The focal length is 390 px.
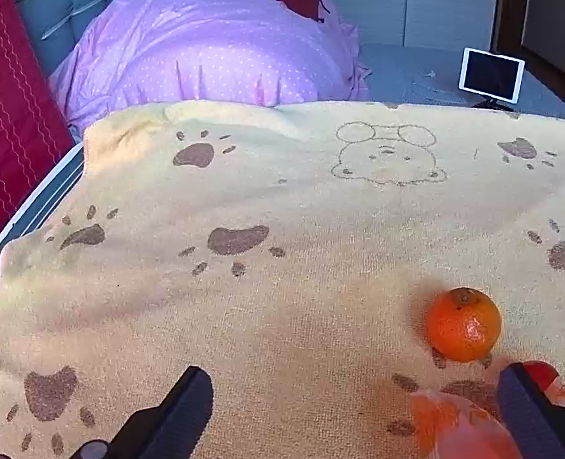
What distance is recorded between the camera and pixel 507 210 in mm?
269

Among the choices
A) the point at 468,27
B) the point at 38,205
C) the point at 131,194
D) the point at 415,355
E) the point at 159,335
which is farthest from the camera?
the point at 468,27

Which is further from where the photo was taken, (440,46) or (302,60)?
(440,46)

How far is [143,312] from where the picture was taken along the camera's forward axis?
230 mm

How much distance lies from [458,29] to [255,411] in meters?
3.812

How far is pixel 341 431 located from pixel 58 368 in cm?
17.5

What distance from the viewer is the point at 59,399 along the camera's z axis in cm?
19.1

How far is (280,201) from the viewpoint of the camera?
0.304 meters

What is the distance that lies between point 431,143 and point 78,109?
1125 millimetres

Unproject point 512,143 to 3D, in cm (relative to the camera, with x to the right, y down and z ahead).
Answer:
(23.5, -9.5, 35.2)

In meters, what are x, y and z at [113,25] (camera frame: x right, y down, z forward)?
(-0.604, -0.693, 1.131)

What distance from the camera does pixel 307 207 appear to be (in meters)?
0.293

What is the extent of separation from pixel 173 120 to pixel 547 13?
4.986 meters

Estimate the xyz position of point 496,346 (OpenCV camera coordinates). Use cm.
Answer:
(11.8, 6.5, 18.9)

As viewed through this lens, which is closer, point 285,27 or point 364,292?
point 364,292

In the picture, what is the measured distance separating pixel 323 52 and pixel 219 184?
0.946 meters

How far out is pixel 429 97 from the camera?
1426mm

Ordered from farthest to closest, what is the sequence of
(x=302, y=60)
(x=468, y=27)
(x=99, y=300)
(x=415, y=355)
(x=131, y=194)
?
(x=468, y=27) → (x=302, y=60) → (x=131, y=194) → (x=99, y=300) → (x=415, y=355)

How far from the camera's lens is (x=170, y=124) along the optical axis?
0.408 metres

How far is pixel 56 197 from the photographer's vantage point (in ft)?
1.239

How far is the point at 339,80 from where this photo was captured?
3.841ft

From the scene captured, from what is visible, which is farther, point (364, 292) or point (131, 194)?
point (131, 194)

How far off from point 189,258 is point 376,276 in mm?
124
